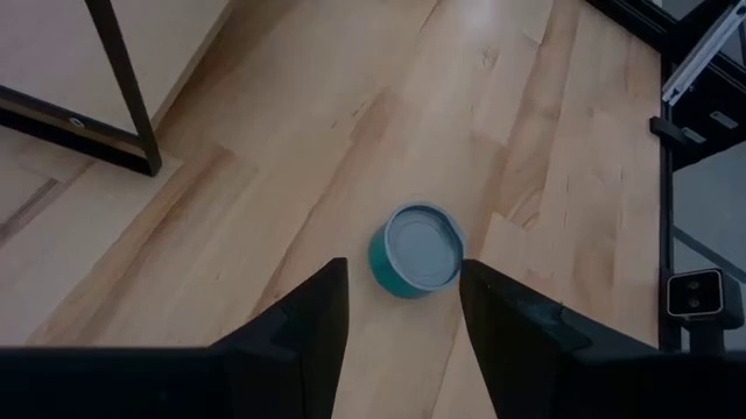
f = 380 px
the tuna can lateral side vs the fingertips: right
forward reach from fingertips to the tuna can: 151 mm
